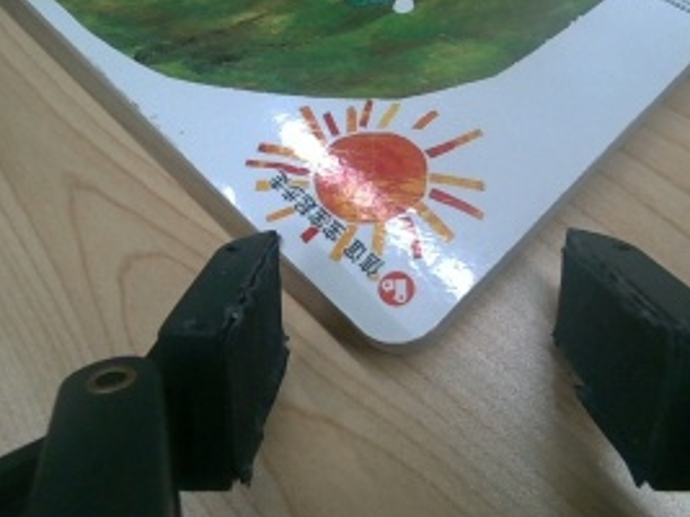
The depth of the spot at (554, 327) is 0.108 m.
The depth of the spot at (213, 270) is 0.083 m.
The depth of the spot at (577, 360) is 0.087 m.
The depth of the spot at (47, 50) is 0.164 m.
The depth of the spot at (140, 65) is 0.136 m.
